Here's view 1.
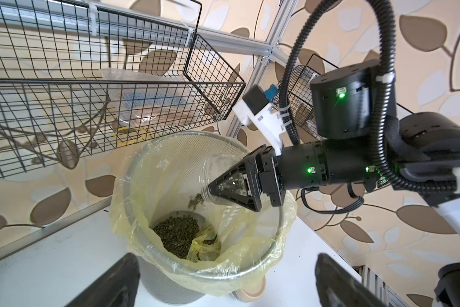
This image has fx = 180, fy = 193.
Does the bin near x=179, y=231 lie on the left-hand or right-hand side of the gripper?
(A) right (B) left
B
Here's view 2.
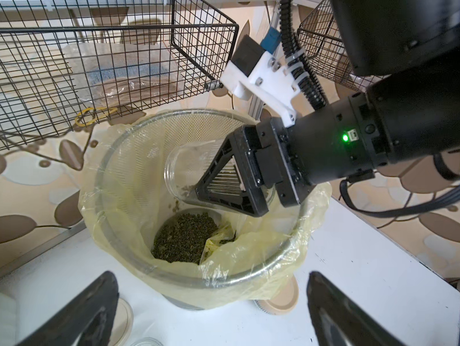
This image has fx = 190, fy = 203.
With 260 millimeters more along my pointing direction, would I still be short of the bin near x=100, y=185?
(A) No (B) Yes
A
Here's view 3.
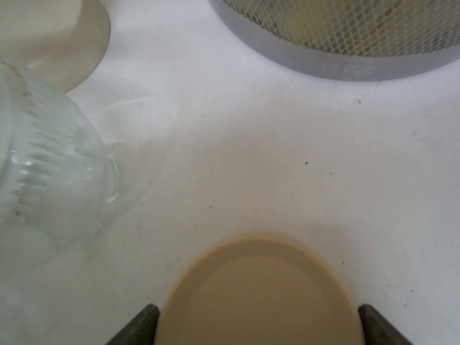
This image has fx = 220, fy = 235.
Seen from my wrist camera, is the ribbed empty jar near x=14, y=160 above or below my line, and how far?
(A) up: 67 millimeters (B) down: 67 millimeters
A
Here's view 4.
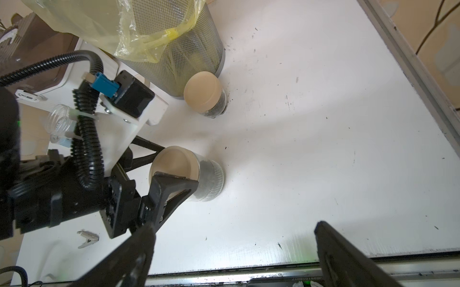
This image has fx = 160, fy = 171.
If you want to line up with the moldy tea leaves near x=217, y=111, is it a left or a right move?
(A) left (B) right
A
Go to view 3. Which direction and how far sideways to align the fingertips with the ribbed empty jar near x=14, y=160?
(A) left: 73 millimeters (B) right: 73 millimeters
A
